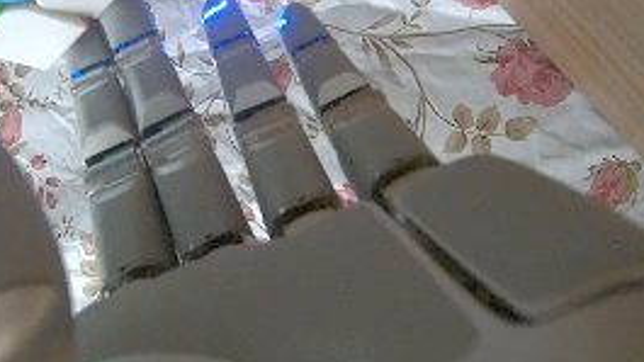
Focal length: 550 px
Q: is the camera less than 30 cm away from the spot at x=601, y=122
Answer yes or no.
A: no
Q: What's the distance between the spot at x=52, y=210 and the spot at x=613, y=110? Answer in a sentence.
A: It's about 50.7 cm.
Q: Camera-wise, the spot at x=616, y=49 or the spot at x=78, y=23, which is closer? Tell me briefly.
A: Should be the spot at x=78, y=23.
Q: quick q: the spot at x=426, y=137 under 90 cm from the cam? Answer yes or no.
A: yes
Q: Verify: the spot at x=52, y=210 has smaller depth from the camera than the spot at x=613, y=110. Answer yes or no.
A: no
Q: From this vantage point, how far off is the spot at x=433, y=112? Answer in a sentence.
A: It's roughly 49.1 cm from the lens.
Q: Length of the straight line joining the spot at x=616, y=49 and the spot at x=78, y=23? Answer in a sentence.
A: I'd say 36.6 cm.
